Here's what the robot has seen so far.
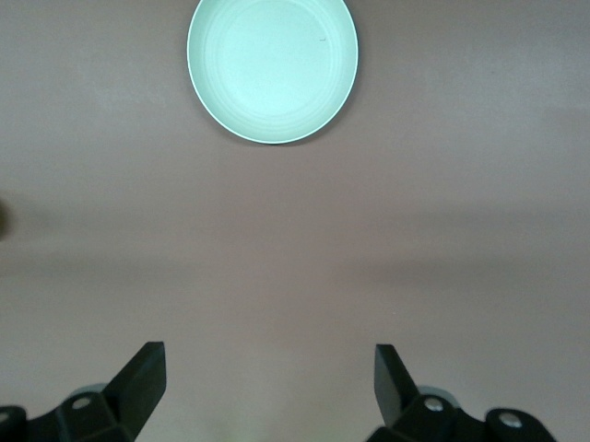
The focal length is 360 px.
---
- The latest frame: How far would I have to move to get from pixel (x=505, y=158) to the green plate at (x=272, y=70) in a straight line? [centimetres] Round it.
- 36cm
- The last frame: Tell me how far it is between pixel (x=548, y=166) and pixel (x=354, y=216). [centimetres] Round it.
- 29cm
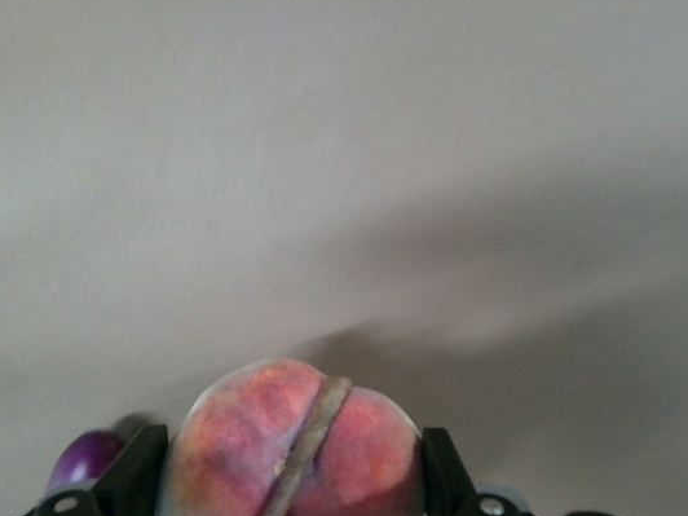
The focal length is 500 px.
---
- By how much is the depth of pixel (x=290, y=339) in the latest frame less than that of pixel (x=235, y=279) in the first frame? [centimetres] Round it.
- 35cm
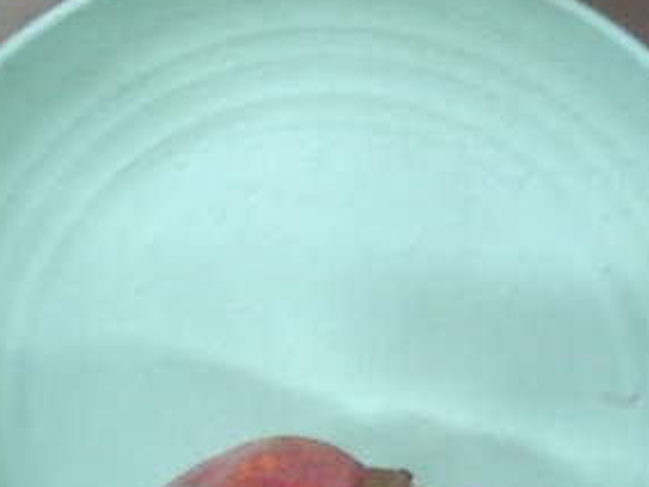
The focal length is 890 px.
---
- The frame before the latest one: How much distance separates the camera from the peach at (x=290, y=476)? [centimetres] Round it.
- 12cm
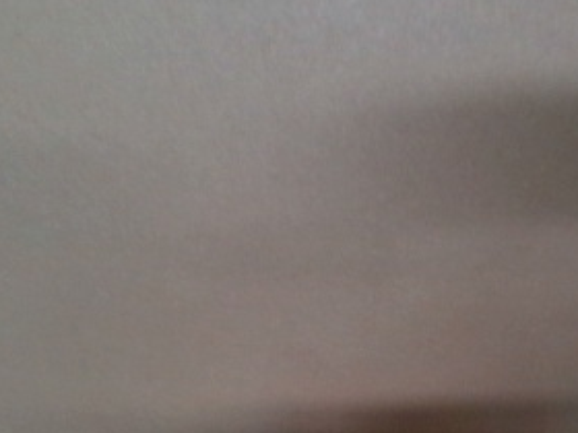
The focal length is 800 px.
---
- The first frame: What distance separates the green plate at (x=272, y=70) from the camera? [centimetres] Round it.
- 49cm
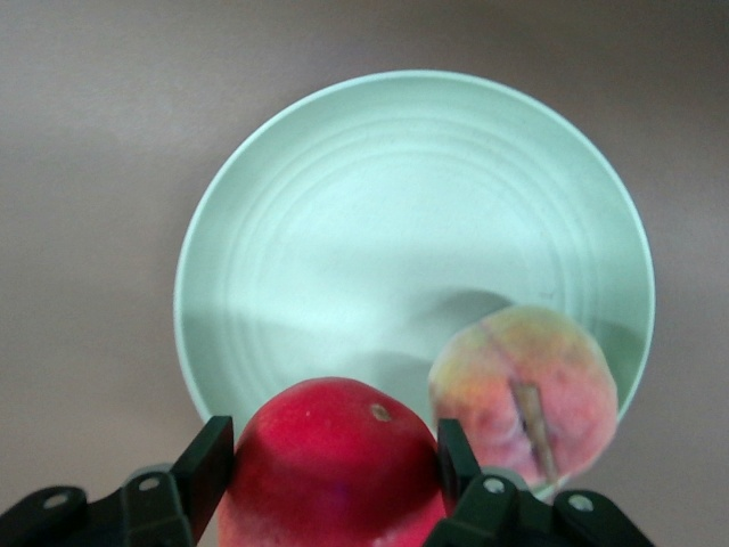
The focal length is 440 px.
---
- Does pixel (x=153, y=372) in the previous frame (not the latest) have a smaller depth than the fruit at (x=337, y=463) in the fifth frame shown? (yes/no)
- no
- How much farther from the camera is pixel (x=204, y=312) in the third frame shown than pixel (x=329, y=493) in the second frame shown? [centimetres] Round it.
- 10cm
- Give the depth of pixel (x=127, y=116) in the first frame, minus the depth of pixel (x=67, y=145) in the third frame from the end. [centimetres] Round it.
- 30cm
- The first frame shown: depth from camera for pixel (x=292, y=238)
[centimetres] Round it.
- 55cm
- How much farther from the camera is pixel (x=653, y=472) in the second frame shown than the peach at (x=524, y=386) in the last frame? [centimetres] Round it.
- 3cm
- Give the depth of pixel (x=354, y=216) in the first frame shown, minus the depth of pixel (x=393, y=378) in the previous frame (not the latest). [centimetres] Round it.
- 32cm
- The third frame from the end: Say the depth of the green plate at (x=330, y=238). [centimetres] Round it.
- 22cm
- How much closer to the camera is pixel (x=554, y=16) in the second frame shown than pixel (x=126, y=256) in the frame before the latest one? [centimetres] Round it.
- 4cm
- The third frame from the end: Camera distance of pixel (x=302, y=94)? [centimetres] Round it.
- 21cm
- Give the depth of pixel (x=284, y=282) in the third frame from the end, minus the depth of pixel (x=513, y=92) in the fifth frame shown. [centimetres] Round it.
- 3cm
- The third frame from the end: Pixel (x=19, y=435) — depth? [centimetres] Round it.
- 22cm
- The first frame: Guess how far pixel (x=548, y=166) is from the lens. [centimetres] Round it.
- 51cm
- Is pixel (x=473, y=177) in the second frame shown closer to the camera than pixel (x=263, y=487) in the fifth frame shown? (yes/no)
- no
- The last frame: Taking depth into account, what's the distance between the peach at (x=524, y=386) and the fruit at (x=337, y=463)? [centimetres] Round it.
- 8cm
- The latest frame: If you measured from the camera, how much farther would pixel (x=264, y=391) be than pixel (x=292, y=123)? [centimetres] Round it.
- 3cm
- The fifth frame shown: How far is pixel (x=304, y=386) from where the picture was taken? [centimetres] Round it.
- 16cm
